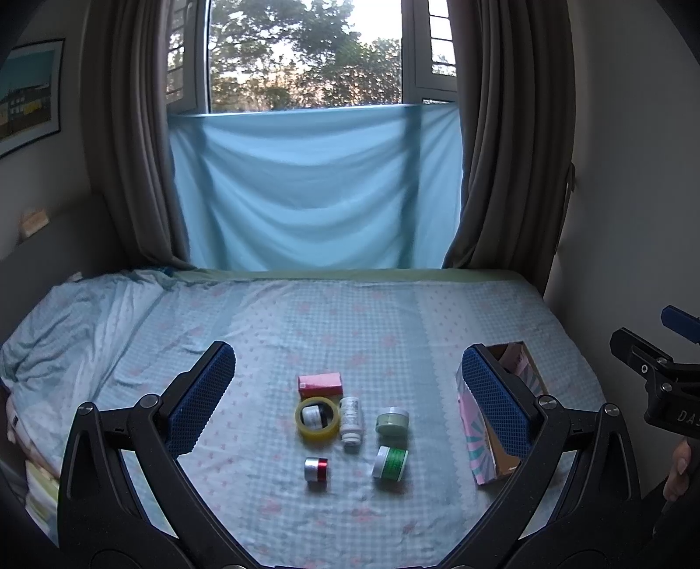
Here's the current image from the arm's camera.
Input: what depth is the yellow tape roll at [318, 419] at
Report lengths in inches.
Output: It's roughly 20.2 in from the lens.
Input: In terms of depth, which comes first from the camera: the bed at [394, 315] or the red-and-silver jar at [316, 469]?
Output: Closer: the red-and-silver jar
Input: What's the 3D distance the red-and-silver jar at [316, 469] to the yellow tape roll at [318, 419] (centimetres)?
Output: Estimated: 12.1 cm.
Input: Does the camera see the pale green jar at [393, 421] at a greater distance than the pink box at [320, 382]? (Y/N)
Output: N
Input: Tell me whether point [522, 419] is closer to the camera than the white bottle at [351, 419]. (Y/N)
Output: Y
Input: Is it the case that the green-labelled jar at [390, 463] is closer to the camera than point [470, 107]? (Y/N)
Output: Y
